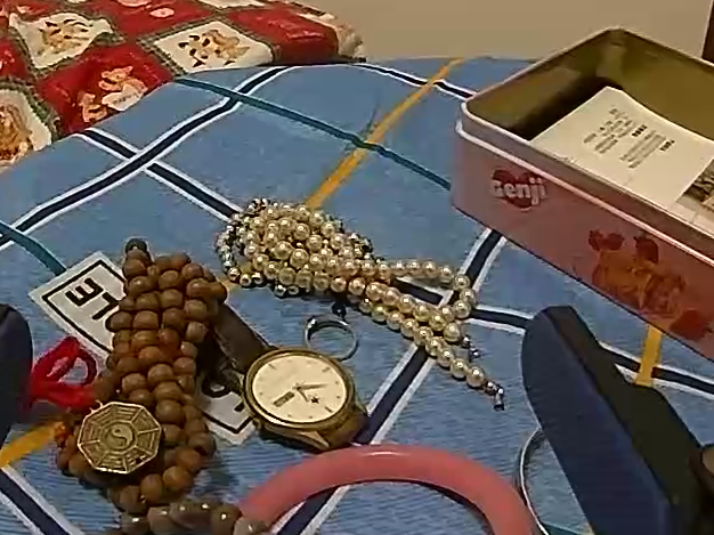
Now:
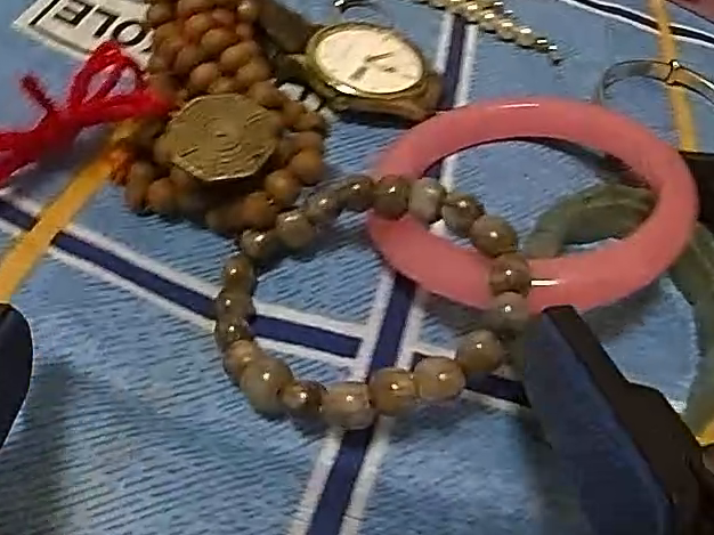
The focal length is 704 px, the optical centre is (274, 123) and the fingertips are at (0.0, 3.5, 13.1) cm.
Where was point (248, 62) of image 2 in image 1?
[168, 380]
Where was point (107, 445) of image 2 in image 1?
out of view
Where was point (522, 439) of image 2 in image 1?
out of view
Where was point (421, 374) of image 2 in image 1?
out of view
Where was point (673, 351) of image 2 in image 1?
out of view
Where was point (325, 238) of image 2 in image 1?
out of view
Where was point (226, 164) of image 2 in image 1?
[113, 461]
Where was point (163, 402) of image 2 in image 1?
out of view
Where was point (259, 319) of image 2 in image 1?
out of view
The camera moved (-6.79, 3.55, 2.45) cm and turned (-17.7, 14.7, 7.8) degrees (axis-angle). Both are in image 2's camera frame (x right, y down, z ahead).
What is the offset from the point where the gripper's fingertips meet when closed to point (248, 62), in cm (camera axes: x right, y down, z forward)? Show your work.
In image 1: (168, 380)
Lens distortion: noticeable, but triangulation still works here
Without the rotation = (168, 380) rotated by (17.7, -14.7, -7.8) degrees = (7, 185)
Shift in x = 7 - 248 = -241 px
Pixels from centre = 7 - 274 = -267 px
Depth = (focal length * move right - pixels from centre * move ahead) / shift = (704 * (-6.79) - (-267) * 2.45) / (-241) = (-4780.16 - (-654.15)) / (-241) = -4126.01 / (-241) = 17.1 cm
Right of the camera = (x - centre x) * depth / focal length = (248 - 274) * 17.1 / 704 = -0.6 cm
Down from the camera = (y - centre y) * depth / focal length = (62 - 123) * 17.1 / 704 = -1.5 cm
Offset = (right, down, depth) - fingertips = (-0.6, -1.5, 17.1) - (0.0, 3.5, 13.1) = (-0.6, -5.0, 4.0) cm
Between the fingers? no
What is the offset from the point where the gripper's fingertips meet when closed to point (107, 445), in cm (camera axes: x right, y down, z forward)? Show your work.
In image 1: out of view, so can't triangulate
Estimated depth ≈ 11.7 cm
Right of the camera ≈ -3.1 cm
Down from the camera ≈ 5.9 cm
Offset = (right, down, depth) - fingertips = (-3.1, 5.9, 11.7) - (0.0, 3.5, 13.1) = (-3.1, 2.4, -1.4) cm
Between the fingers? no
